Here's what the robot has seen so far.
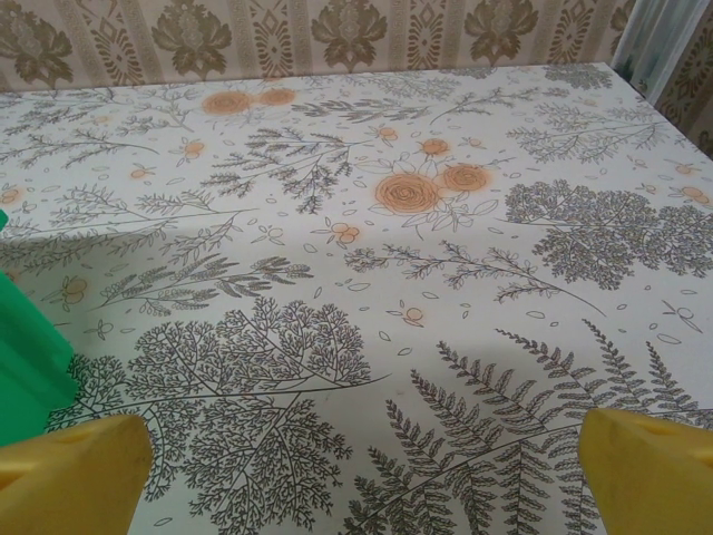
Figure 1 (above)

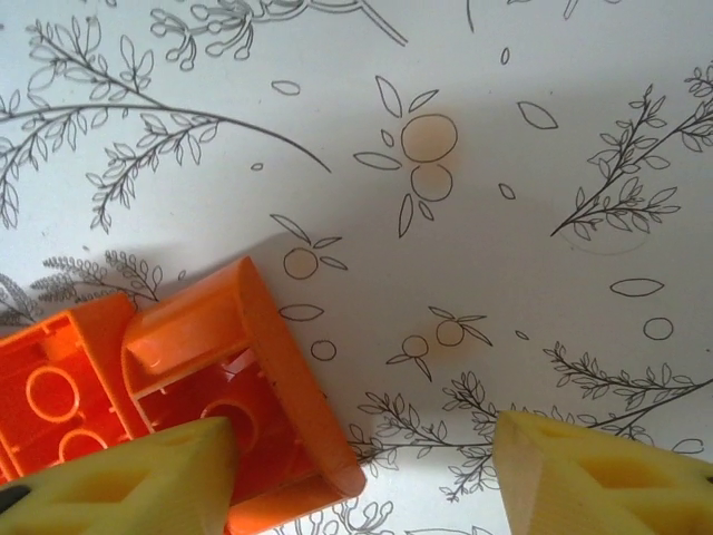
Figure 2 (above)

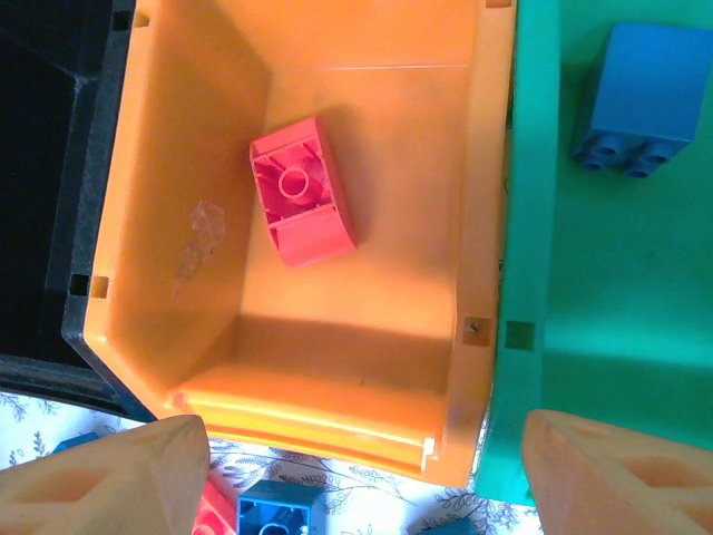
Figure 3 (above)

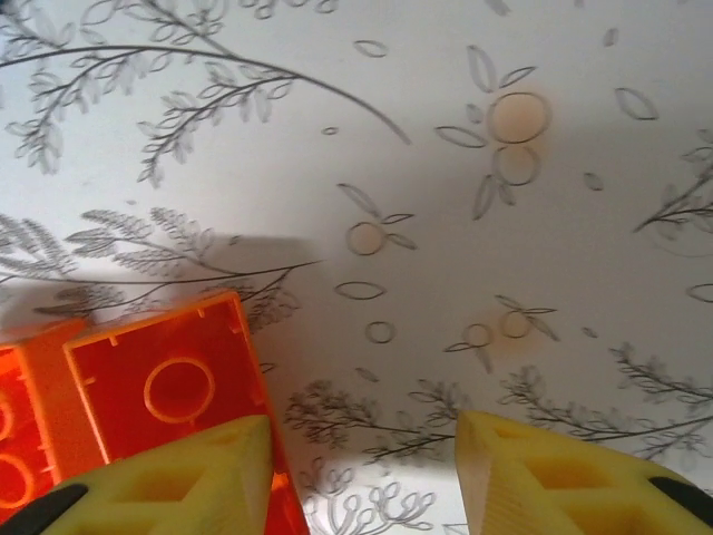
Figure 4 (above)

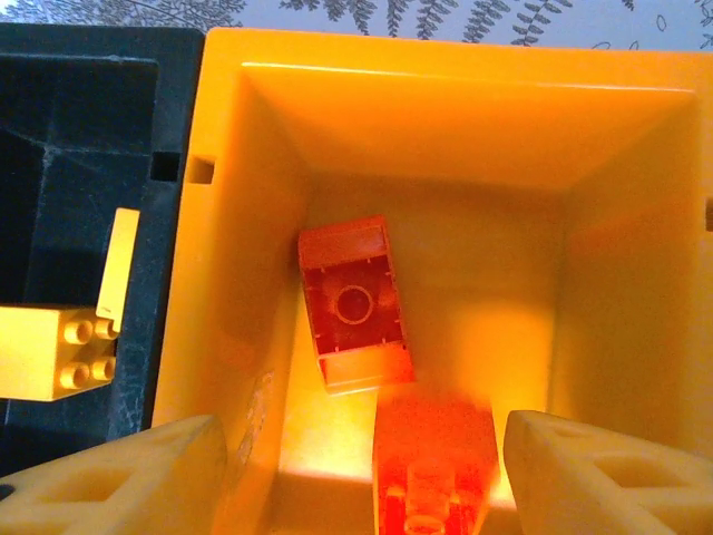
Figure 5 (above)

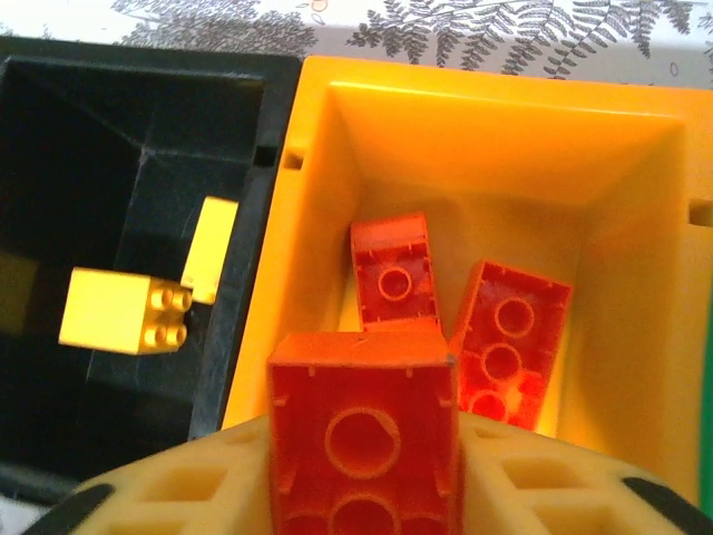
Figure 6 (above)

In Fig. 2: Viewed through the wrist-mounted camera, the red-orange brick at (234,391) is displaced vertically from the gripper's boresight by 6 mm up.
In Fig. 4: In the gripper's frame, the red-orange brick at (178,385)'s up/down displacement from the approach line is 4 mm up.
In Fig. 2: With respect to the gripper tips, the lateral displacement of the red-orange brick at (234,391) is 29 mm to the left.
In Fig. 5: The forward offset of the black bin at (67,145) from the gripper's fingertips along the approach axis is 121 mm.
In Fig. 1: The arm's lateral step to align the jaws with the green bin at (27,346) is 120 mm to the left.
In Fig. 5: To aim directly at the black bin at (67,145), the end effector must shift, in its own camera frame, up.
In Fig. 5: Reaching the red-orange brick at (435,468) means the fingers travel 20 mm to the right, 29 mm down and 15 mm forward.
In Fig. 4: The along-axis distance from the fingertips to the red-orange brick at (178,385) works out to 11 mm.
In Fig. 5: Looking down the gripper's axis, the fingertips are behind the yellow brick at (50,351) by 54 mm.
